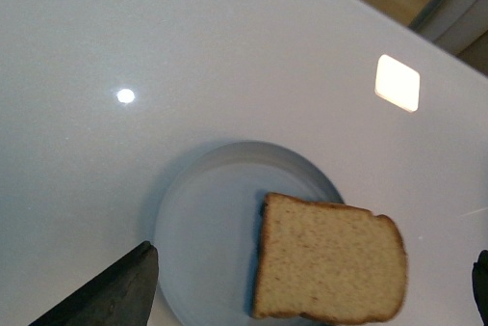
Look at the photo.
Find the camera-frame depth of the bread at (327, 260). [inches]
13.9 inches
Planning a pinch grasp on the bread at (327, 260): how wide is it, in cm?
14.3 centimeters
